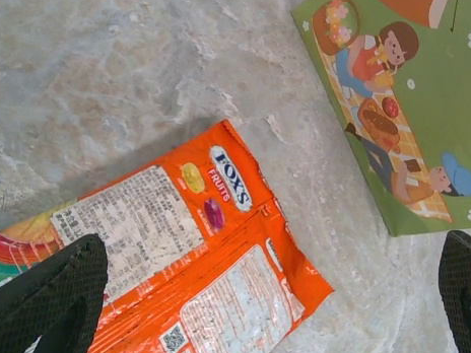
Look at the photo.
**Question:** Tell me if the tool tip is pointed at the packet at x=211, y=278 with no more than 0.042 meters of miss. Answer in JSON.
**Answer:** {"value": false}

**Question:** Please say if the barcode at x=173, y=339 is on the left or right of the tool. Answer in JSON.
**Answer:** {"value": "left"}

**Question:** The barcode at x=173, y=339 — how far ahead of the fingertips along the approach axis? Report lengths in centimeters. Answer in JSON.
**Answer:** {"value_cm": 4.8}

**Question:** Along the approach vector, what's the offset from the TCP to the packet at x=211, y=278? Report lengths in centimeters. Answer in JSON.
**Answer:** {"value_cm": 7.5}

